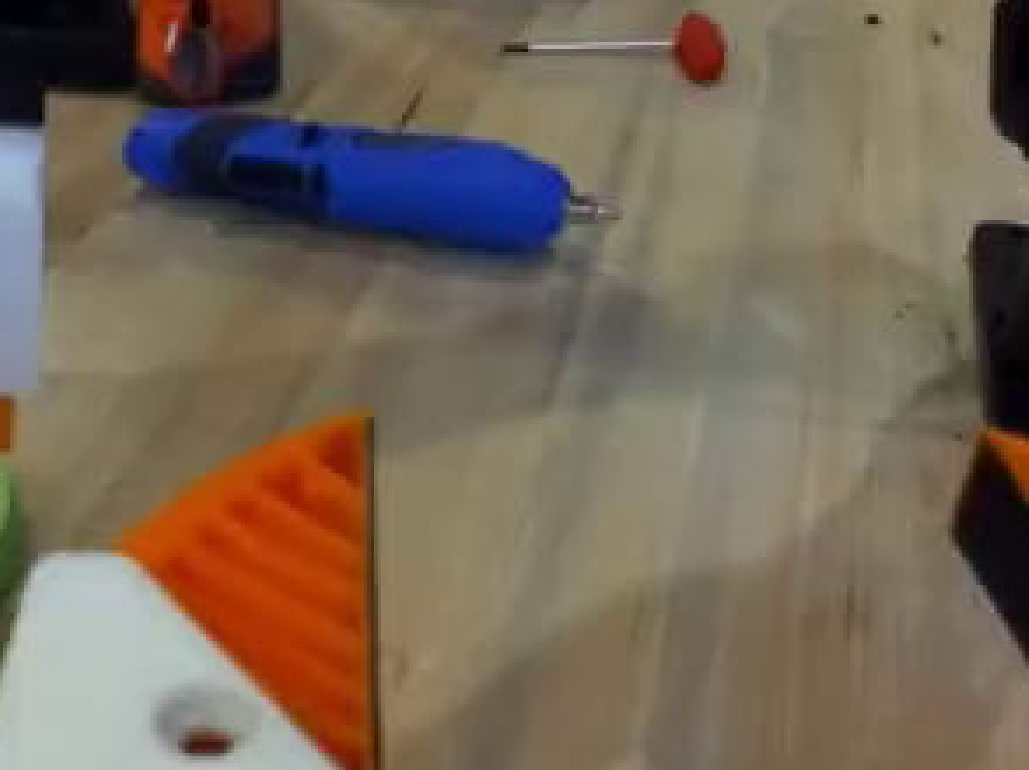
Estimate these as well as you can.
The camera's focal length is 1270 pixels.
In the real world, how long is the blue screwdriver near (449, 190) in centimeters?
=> 22.4 cm
